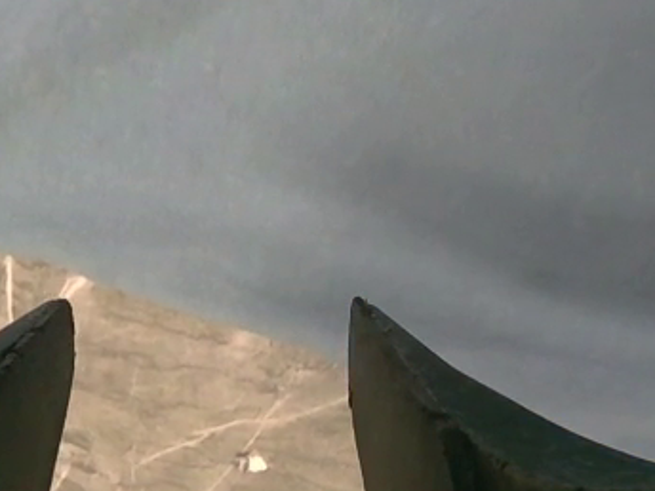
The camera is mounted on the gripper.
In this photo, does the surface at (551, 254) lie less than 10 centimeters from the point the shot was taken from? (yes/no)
no
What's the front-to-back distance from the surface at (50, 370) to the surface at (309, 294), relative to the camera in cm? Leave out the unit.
9.0
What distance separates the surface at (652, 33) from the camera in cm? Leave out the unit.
17.2
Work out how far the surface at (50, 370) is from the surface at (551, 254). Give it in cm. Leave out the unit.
12.7
